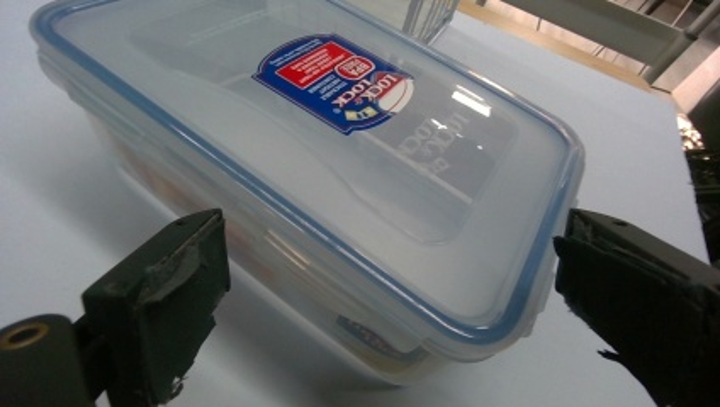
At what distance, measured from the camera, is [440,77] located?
0.161m

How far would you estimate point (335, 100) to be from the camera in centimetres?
13.5

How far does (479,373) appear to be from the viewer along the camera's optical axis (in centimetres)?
15.6

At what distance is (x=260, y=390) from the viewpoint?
135 millimetres

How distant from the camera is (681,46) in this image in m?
1.290

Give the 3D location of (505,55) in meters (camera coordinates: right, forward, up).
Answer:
(0.134, 0.335, 0.137)

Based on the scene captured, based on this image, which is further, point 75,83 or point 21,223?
point 21,223

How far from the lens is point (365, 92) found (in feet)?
0.465

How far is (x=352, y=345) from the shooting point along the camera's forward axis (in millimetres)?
142

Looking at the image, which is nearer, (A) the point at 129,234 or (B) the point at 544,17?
(A) the point at 129,234

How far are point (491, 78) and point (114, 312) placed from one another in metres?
0.313

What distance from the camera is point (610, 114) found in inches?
12.21

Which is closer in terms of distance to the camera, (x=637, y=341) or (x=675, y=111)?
(x=637, y=341)

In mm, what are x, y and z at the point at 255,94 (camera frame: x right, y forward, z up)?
(-36, 128, 39)

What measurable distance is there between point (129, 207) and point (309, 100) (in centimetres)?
10.3

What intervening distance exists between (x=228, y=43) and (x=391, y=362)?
136 mm

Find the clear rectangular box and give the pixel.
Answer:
(323, 170)

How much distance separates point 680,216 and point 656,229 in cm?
2.9
